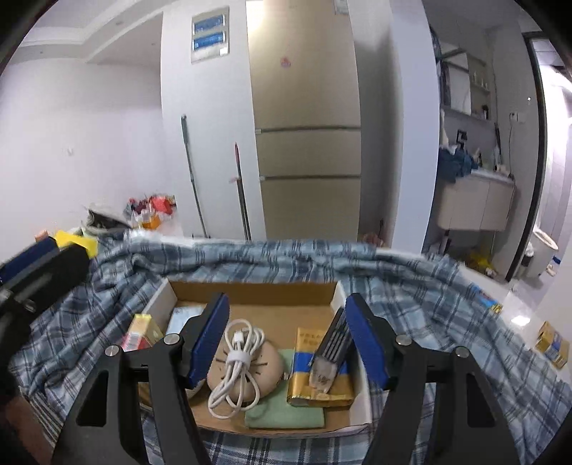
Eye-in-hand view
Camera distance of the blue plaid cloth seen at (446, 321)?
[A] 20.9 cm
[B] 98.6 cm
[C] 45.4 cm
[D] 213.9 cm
[A]

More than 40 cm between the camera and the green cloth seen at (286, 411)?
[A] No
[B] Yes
[A]

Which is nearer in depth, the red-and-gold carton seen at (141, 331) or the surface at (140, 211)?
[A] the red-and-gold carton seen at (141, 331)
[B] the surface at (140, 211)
[A]

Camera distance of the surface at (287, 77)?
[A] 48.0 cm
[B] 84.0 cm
[B]

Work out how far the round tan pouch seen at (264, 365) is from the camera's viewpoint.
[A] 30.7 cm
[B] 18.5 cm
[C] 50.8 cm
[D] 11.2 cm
[B]

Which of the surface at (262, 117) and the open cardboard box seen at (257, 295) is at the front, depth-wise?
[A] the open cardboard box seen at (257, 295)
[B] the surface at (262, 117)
[A]

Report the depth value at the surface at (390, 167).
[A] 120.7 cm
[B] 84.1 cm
[A]

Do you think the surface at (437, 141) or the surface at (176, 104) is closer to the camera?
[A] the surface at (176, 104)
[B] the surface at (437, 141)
[B]

